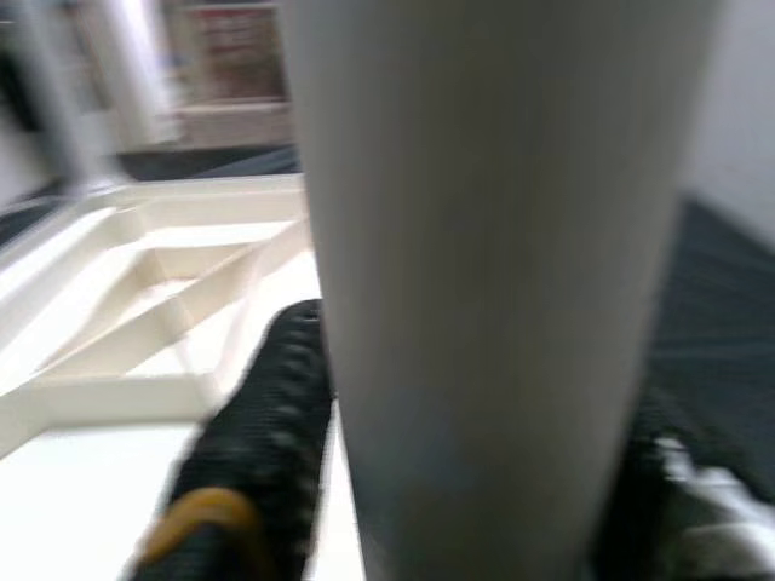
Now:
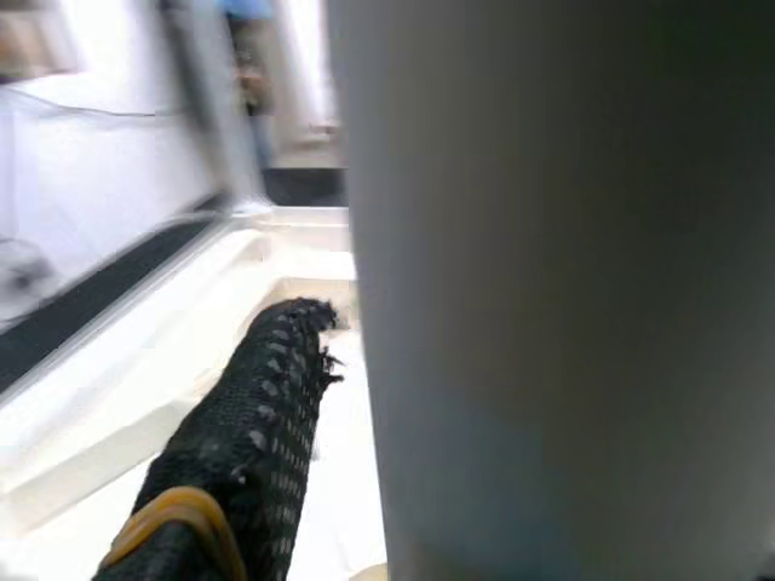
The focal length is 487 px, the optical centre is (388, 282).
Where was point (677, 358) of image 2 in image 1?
out of view
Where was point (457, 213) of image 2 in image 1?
out of view
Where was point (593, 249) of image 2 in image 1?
out of view
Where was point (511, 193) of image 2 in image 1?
out of view
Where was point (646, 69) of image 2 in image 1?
out of view
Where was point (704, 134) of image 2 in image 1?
out of view
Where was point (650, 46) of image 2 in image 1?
out of view
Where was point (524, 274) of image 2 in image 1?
out of view
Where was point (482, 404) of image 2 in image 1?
out of view
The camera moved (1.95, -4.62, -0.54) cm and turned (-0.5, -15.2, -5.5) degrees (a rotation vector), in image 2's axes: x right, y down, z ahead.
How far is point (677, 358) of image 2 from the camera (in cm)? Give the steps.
Same point in image 1: out of view, so can't triangulate
Estimated depth ~ 4.7 cm
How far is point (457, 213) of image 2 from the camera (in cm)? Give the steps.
Same point in image 1: out of view, so can't triangulate
Estimated depth ~ 4.4 cm
